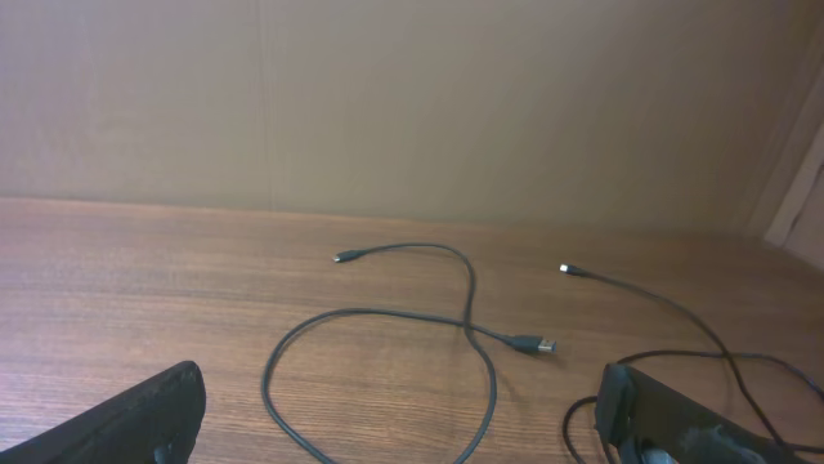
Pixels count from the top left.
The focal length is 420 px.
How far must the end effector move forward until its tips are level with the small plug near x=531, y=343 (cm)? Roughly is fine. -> 23cm
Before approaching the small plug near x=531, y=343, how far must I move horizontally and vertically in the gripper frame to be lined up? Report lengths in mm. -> right by 110mm, down by 177mm
